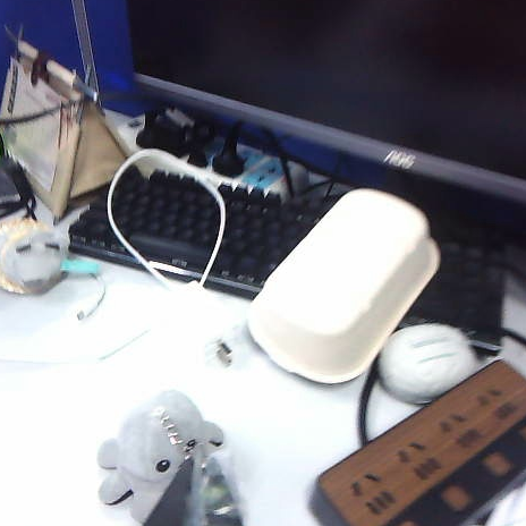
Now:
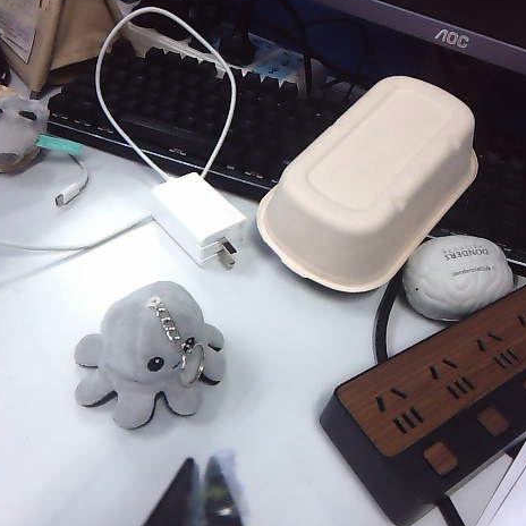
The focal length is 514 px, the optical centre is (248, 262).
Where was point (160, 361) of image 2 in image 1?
[166, 462]
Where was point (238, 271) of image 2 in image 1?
[236, 367]
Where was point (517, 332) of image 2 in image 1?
[478, 413]
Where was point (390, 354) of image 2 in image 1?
[370, 437]
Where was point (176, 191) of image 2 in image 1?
[179, 300]
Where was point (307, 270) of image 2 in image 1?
[294, 365]
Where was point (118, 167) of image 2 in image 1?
[130, 278]
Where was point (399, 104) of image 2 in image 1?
[361, 216]
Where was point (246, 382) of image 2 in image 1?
[244, 473]
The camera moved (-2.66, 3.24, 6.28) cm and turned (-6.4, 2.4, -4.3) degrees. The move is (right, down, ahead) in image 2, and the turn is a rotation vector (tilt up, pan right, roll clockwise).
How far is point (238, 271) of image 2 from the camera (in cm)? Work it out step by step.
Match in image 1: (236, 367)
Lens distortion: small
With the camera's turn undone = (236, 367) rotated by (6.4, -2.4, 4.3) degrees = (209, 307)
Parallax in y = 307 - 271 = 36 px
Pixels from centre = 307 - 262 = 45 px
Depth = (focal length * move down - pixels from centre * move ahead) / parallax = (514 * 3.24 - 45 * 6.28) / 36 = (1665.36 - 282.6) / 36 = 1382.76 / 36 = 38.4 cm
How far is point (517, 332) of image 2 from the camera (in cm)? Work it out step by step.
Match in image 1: (478, 413)
Lens distortion: small
With the camera's turn undone = (478, 413) rotated by (6.4, -2.4, 4.3) degrees = (438, 366)
Parallax in x = 438 - 517 = -79 px
Pixels from centre = 438 - 248 = 190 px
Depth = (focal length * move right - pixels from centre * move ahead) / parallax = (514 * (-2.66) - 190 * 6.28) / (-79) = (-1367.24 - 1193.2) / (-79) = -2560.44 / (-79) = 32.4 cm
